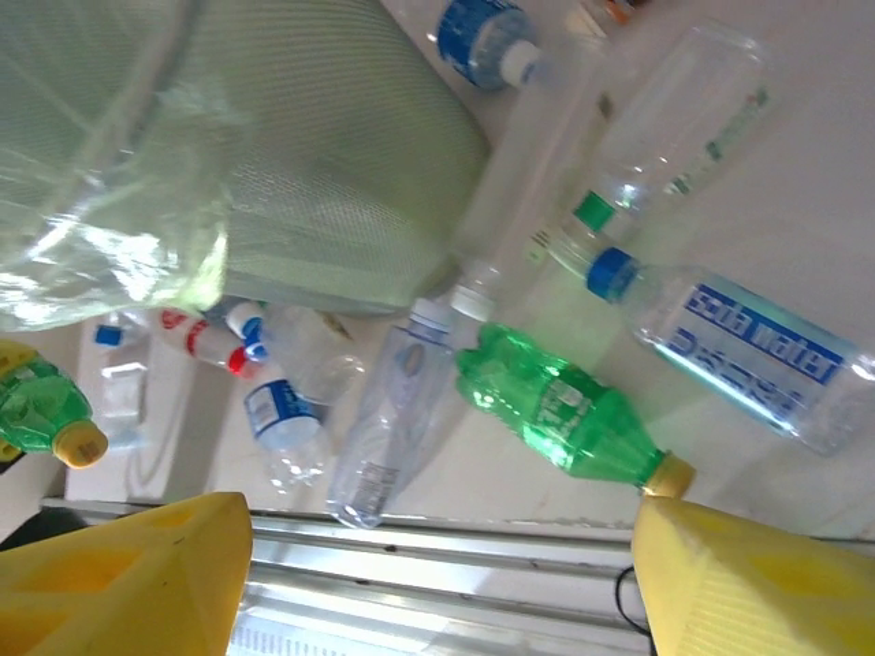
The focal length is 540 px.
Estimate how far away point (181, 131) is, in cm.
21.4
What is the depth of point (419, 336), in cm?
40.7
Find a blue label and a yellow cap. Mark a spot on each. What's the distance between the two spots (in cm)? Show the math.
Blue label: at (749, 349), depth ≈ 27.3 cm
Yellow cap: at (669, 476), depth ≈ 29.9 cm
Gap in the image plane ≈ 7.8 cm
Depth gap = 29.9 - 27.3 = 2.6 cm
Distance = sqrt(gap in the image plane^2 + depth gap^2) = sqrt(7.8^2 + 2.6^2) = 8.2 cm
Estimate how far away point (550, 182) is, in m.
0.367
